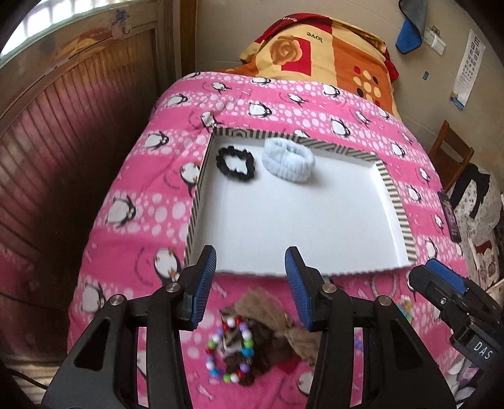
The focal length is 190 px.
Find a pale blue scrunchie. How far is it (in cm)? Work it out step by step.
Pixel: (289, 161)
Opposite edges: (279, 177), (294, 142)
Size in pixels = √((294 − 279)² + (177 − 142)²) = 38 px
True size ≈ 5.8 cm
Depth = focal length × true size / size in pixels = 190 × 5.8 / 38 = 29.0 cm
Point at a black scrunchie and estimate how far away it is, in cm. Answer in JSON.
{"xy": [230, 151], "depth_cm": 30.2}
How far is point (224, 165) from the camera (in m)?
0.285
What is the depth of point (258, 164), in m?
0.306
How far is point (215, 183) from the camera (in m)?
0.276
